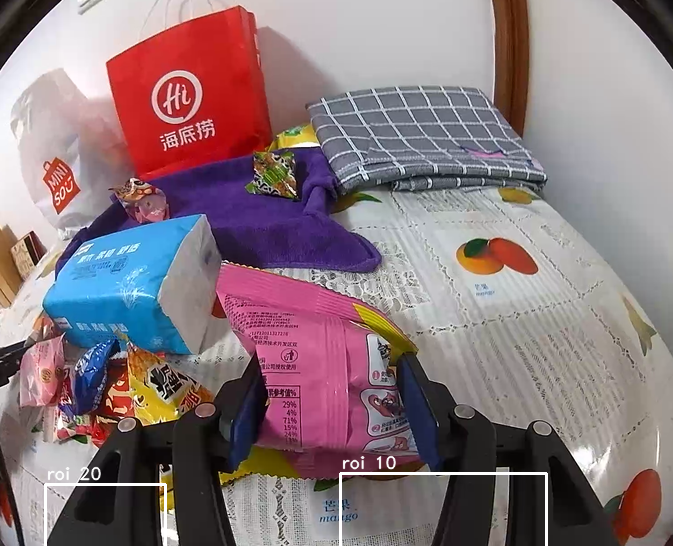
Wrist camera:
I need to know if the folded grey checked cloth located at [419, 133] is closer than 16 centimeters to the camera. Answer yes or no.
no
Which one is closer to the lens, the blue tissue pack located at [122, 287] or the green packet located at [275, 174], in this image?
That would be the blue tissue pack.
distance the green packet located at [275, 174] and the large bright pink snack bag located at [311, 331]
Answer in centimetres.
The distance is about 23.1 centimeters.
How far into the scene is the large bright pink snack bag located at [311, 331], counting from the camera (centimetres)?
That's 10.2 centimeters.
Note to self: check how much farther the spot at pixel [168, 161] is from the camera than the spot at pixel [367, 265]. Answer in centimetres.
The gap is 15.0 centimeters.
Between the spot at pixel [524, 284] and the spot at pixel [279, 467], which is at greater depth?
The spot at pixel [524, 284] is the more distant one.
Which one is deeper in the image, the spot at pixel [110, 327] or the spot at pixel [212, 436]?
The spot at pixel [110, 327] is further.
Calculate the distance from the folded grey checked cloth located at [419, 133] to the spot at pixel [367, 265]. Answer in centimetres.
Around 27.4 centimeters, point to point.
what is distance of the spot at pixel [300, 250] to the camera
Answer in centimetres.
It's roughly 20.8 centimeters from the lens.
